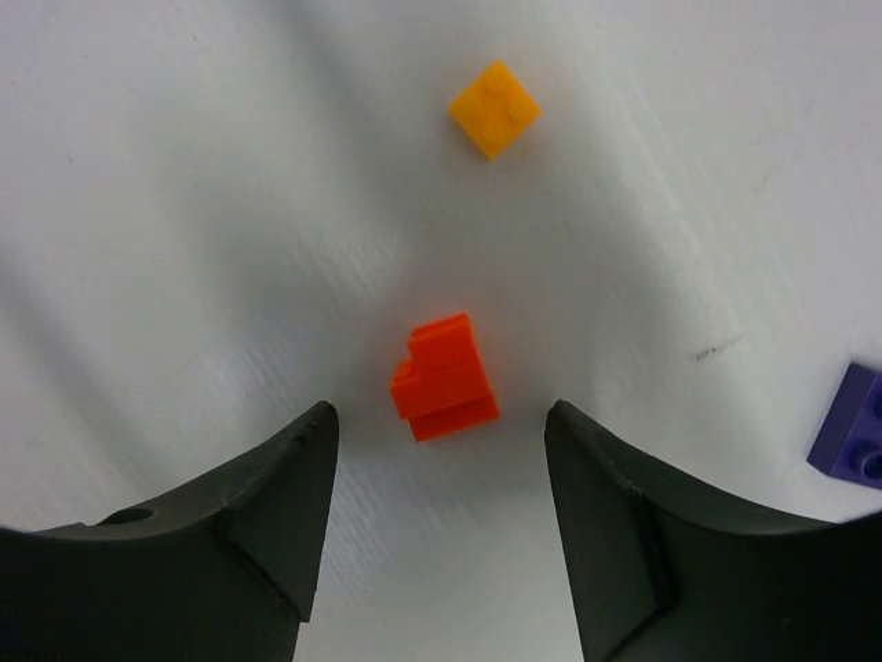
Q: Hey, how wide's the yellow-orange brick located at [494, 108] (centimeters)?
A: About 1.7 centimeters
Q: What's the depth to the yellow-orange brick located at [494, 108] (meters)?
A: About 0.125 meters
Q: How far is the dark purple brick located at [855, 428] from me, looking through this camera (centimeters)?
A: About 14.3 centimeters
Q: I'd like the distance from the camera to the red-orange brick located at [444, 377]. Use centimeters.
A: About 13.4 centimeters
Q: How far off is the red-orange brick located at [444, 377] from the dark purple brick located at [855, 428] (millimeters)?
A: About 111 millimeters
